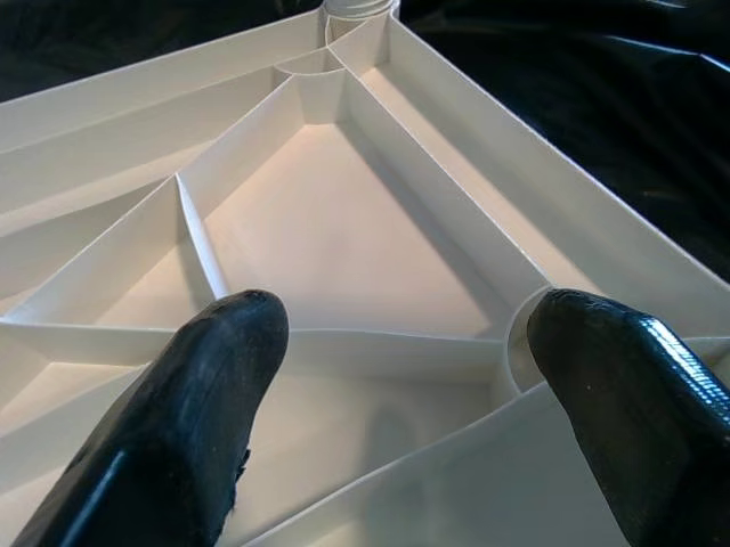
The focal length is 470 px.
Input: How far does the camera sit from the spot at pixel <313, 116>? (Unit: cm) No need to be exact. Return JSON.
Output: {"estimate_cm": 24}
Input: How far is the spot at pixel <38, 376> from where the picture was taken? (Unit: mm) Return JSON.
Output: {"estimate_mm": 164}
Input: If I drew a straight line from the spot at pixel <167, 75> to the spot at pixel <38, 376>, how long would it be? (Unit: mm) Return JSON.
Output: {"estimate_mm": 159}
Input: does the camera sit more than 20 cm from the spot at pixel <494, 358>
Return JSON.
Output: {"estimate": false}
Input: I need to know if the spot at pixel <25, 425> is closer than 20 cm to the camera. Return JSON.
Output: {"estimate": true}
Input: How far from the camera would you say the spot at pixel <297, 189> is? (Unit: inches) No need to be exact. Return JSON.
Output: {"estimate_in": 8}
